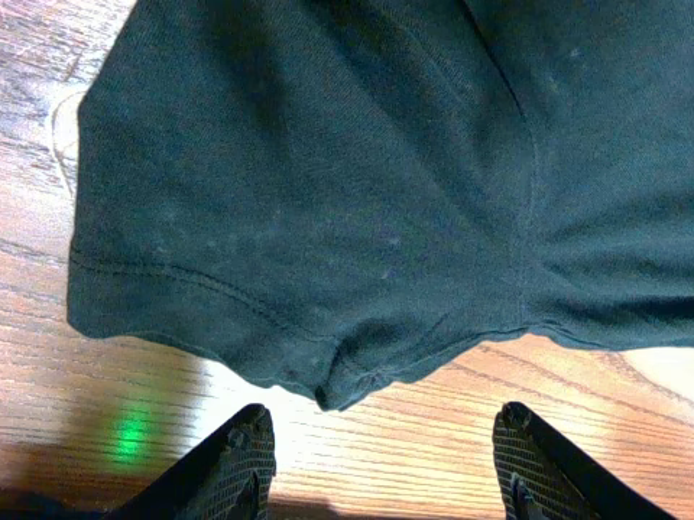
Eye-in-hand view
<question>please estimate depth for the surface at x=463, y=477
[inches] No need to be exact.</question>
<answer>Somewhere near 9 inches.</answer>
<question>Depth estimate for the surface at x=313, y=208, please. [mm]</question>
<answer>It's about 138 millimeters away.</answer>
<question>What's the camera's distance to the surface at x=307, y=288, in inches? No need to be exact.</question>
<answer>The camera is 6 inches from the surface at x=307, y=288.</answer>
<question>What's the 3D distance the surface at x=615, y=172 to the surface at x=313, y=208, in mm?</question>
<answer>Somewhere around 97 millimeters.</answer>
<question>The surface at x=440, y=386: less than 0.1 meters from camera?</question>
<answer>nope</answer>
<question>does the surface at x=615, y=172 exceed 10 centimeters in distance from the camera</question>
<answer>yep</answer>
